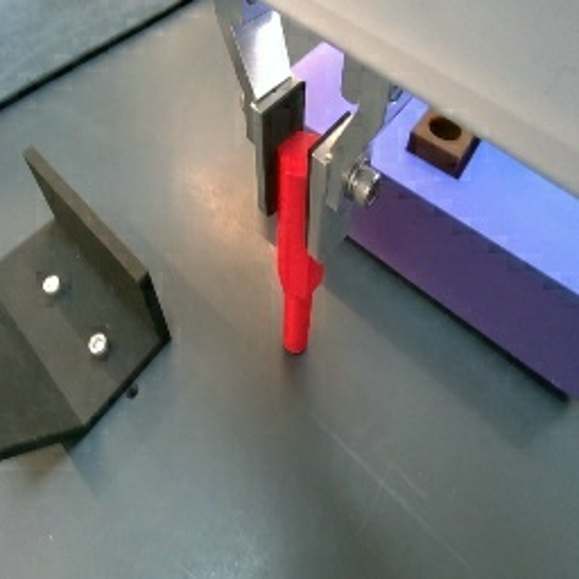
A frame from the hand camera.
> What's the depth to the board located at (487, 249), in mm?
180 millimeters.
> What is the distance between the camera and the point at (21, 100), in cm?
32.9 centimeters.
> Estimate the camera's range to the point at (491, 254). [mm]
180 millimeters.
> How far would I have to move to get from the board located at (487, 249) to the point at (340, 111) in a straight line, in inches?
4.3 inches.
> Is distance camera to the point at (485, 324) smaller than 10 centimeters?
Nope.
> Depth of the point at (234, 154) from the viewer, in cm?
29.1 centimeters.
